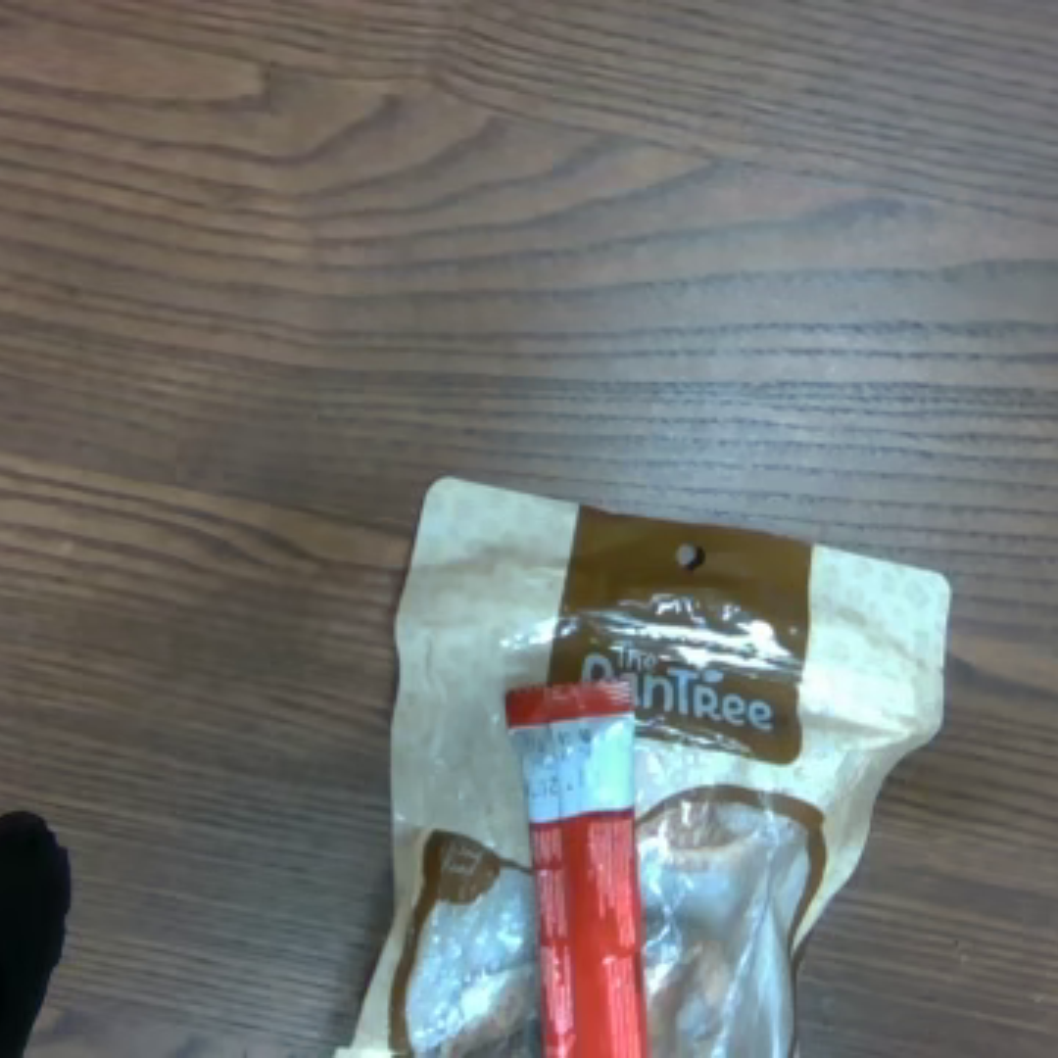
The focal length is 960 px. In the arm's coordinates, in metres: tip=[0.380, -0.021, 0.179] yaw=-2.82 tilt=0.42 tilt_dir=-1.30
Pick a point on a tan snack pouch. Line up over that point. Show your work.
Tan snack pouch: at (771, 633)
Going straight down, the gripper lands at: (536, 635)
Gap right in the picture ~ 0.066 m
Gap up in the picture ~ 0.001 m
Picture right, in the arm's axes = (cos(yaw), sin(yaw)) = (cos(-2.82), sin(-2.82)) = (-0.949, -0.316)
Picture up, in the arm's axes = (-sin(yaw), cos(yaw)) = (0.316, -0.949)
Move = gap right * picture right + gap up * picture up = 0.066 * (-0.949, -0.316) + 0.001 * (0.316, -0.949) = (-0.062, -0.022) m
New position = tip + move = (0.380, -0.021) + (-0.062, -0.022) = (0.318, -0.043) m
Distance to move = sqrt((-0.062)**2 + (-0.022)**2) = 0.066 m
Already lined up (within 0.02 m)? 0.066 >= 0.02, so no
